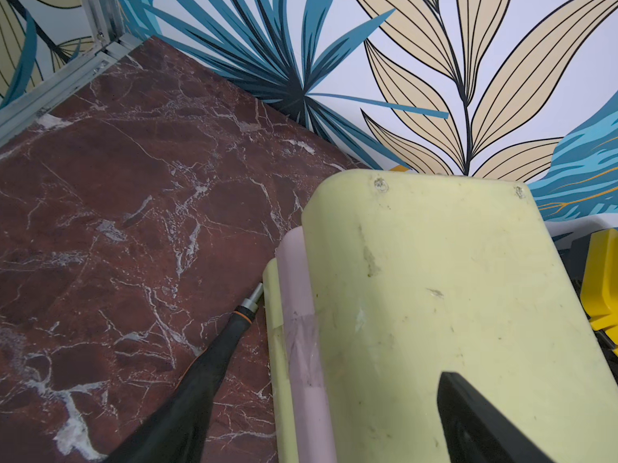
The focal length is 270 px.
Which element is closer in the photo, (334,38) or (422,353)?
(422,353)

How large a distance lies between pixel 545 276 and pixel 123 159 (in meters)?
0.452

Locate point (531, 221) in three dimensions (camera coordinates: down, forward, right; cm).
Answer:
(-0.7, 19.9, 17.1)

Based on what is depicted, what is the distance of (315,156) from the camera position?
1.524ft

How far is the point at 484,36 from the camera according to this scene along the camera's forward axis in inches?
12.15

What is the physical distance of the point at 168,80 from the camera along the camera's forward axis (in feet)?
1.398

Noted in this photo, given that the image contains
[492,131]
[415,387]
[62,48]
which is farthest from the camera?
[62,48]

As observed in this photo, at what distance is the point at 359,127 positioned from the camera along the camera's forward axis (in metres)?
0.454

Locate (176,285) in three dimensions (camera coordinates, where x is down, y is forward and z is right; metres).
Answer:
(0.058, 0.320, -0.150)

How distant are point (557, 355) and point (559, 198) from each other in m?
0.407

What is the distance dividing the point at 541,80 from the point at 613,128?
12.3 centimetres

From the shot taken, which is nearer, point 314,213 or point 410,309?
point 410,309

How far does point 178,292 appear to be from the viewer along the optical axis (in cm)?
31.8

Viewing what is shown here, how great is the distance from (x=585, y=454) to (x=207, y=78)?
0.566 meters

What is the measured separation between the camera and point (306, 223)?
0.171 m

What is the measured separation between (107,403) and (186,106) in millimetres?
360

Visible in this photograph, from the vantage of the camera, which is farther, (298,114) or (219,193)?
(298,114)

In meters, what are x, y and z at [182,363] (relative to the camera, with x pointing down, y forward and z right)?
(0.130, 0.293, -0.132)

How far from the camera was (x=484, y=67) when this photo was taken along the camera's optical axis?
1.092 ft

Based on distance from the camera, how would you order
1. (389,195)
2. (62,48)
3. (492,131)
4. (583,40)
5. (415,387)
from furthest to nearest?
(62,48) → (492,131) → (583,40) → (389,195) → (415,387)

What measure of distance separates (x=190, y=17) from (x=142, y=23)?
0.095 meters

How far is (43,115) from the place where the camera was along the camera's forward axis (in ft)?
1.138

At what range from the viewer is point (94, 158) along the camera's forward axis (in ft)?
1.135
